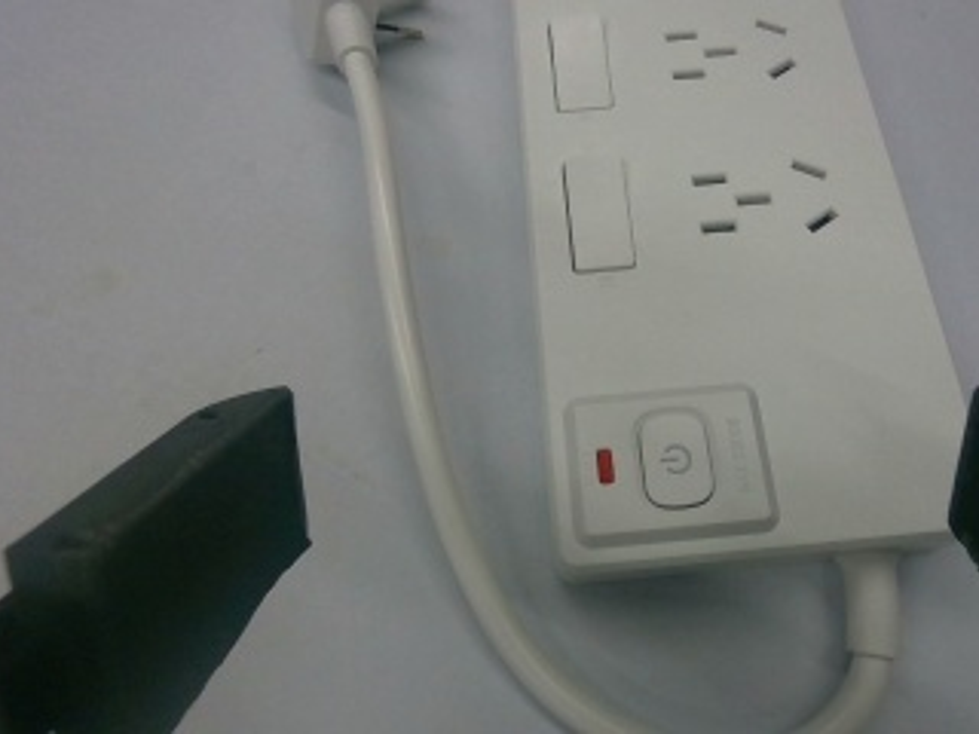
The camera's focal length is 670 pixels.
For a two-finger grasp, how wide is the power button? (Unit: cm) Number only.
1.2
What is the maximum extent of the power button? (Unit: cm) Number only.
1.8
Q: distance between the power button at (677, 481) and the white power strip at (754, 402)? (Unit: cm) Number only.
2.3
